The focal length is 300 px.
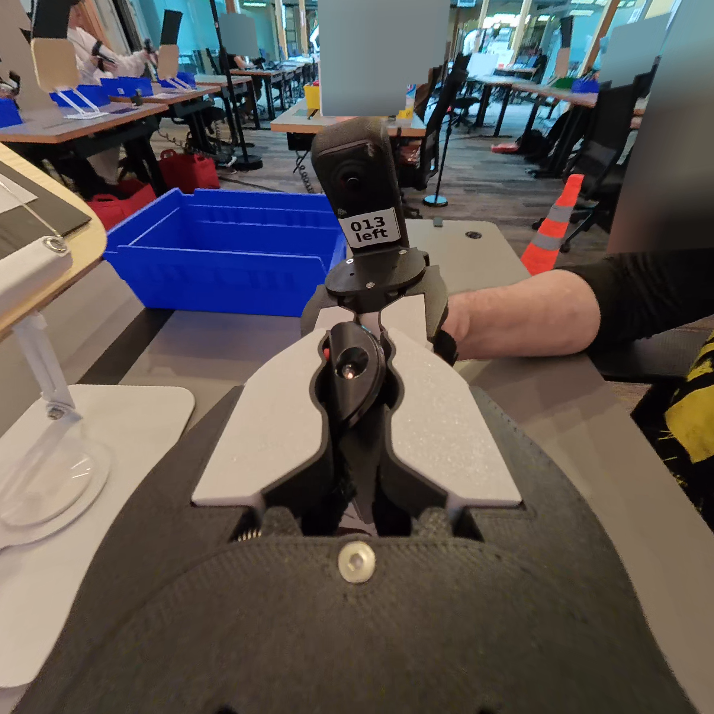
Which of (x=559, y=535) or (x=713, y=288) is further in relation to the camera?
(x=713, y=288)

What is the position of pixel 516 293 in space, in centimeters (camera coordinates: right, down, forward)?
(17.0, -6.7, 31.9)

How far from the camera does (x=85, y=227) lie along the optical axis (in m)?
0.242

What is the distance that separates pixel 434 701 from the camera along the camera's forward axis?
3.7cm

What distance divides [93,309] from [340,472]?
0.519m

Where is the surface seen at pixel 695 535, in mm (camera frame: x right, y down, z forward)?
(278, 146, 246)

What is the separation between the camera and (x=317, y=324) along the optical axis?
0.633 ft

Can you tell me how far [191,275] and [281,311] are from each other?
120 mm

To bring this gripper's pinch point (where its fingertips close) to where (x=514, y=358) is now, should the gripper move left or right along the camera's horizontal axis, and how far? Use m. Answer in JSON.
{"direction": "right", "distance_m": 0.200}

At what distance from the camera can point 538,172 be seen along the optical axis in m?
3.576

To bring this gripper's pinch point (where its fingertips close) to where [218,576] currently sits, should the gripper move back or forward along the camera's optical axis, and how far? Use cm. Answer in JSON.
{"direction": "back", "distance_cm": 9.6}

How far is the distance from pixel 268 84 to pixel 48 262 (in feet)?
20.148

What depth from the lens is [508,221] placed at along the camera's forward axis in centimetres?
267.2

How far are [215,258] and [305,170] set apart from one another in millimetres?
3393

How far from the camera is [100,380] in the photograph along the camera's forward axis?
34.6cm

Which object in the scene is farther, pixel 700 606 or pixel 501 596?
pixel 700 606

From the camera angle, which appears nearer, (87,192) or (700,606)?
(700,606)

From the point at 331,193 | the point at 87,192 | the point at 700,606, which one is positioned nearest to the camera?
the point at 331,193

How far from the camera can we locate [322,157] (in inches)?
6.64

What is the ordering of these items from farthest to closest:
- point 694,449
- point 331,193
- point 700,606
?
point 694,449 → point 700,606 → point 331,193

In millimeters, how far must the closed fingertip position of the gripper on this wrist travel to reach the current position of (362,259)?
109

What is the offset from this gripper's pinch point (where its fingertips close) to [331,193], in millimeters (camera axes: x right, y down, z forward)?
(-17, -93, 46)

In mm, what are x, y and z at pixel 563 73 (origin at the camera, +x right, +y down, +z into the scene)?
(2243, -3083, 3253)

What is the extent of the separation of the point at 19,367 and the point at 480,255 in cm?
70.6

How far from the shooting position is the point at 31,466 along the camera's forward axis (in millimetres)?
265

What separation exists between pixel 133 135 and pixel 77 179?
18.62 inches

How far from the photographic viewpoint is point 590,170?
6.751 feet
